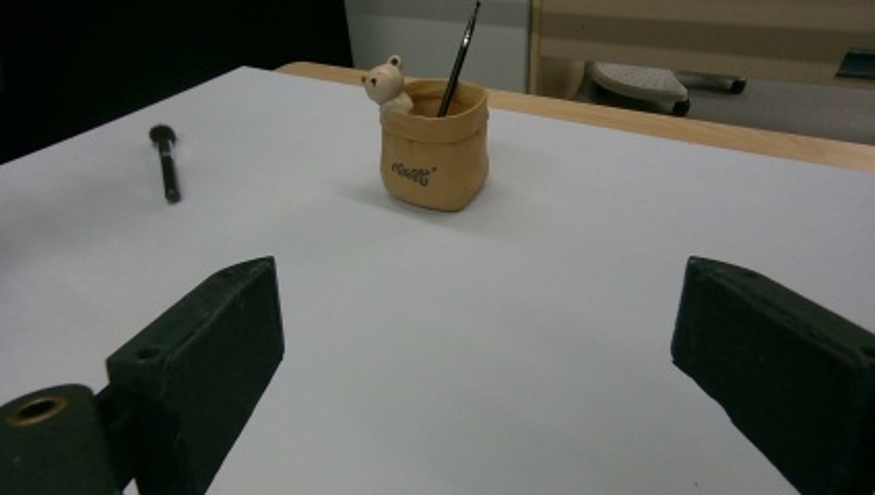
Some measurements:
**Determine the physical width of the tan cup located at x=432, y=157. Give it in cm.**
About 7.5 centimetres

